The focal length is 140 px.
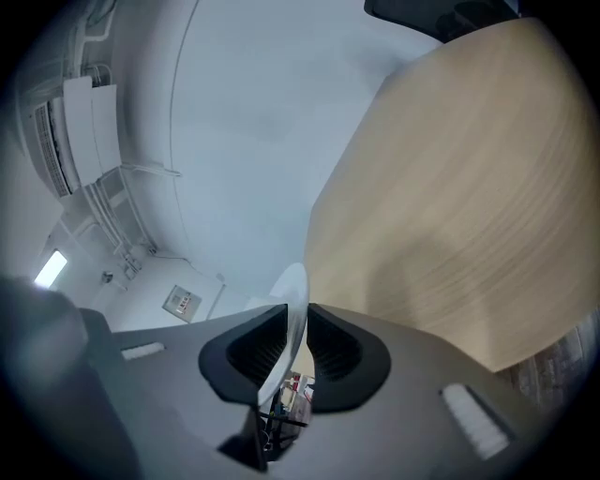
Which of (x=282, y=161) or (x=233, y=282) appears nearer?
(x=282, y=161)

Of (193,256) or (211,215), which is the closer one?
(211,215)

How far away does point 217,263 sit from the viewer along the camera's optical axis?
2070mm

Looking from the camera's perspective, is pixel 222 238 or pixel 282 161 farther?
pixel 222 238

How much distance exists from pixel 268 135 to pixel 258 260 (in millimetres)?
1365

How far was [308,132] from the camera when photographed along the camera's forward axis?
751mm

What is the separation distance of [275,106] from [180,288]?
332.4cm

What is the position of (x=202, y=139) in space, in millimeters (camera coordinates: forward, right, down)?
(850, -762, -773)

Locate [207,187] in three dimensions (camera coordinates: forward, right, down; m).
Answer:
(1.151, -0.855, -0.473)

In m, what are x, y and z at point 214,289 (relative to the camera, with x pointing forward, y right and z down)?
(2.481, -1.687, 1.028)

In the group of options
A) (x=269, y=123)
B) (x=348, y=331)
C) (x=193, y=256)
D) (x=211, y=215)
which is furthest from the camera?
(x=193, y=256)

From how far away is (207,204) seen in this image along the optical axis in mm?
1295

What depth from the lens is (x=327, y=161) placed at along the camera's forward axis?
2.804ft

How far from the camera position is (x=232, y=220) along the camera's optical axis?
54.17 inches

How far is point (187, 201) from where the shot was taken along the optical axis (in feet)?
4.32

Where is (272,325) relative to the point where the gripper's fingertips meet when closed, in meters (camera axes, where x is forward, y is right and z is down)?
(-0.022, -0.011, 0.005)

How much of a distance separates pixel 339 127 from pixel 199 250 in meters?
2.35

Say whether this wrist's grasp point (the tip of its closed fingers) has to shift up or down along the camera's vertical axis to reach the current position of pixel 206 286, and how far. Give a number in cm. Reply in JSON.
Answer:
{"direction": "down", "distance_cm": 92.6}

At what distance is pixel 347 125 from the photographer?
2.221 feet

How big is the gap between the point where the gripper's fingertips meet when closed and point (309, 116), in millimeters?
958

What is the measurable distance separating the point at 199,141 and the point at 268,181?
0.68 m

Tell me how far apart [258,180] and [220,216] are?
0.64 metres

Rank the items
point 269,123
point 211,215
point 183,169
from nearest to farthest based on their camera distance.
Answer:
point 269,123, point 183,169, point 211,215

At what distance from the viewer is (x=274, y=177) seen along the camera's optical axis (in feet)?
3.28

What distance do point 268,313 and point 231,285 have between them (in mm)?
2867

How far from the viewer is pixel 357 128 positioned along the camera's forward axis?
0.66 meters

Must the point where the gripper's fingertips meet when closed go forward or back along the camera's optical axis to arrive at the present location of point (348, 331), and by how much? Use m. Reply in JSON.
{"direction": "back", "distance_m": 0.041}
